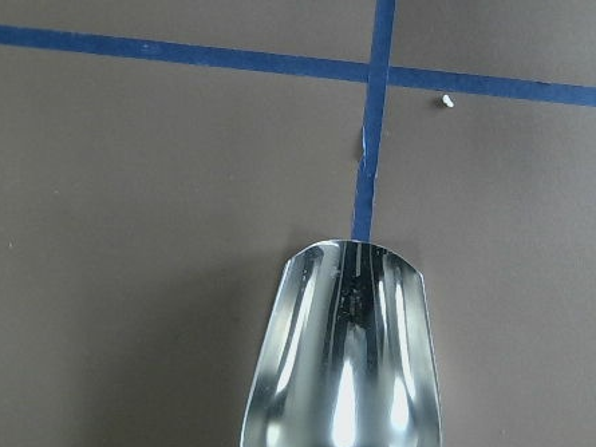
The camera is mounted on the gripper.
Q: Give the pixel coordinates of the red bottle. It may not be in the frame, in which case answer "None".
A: None
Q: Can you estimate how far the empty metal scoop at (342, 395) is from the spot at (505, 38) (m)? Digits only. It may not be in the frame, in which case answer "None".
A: 0.205
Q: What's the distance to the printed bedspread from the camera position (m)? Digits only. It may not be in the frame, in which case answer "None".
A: None
